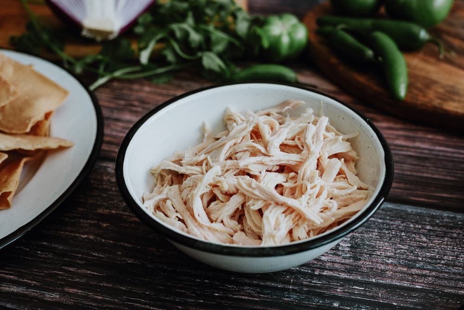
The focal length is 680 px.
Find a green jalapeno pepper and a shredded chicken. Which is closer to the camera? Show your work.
Green jalapeno pepper: at (389, 27), depth ≈ 53.2 cm
Shredded chicken: at (261, 180), depth ≈ 36.6 cm
Depths: 36.6 < 53.2
Closer: shredded chicken
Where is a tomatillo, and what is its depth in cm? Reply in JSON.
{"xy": [283, 37], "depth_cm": 52.9}
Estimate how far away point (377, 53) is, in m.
0.51
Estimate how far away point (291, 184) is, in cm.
36.9
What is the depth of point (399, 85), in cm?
48.1
